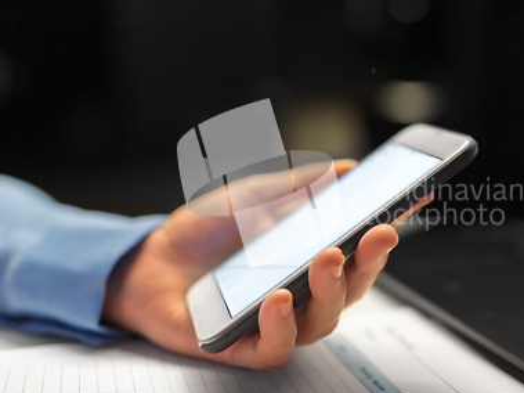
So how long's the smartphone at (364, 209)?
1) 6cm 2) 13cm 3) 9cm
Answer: 2) 13cm
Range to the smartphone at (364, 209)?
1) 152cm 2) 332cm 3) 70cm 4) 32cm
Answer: 4) 32cm
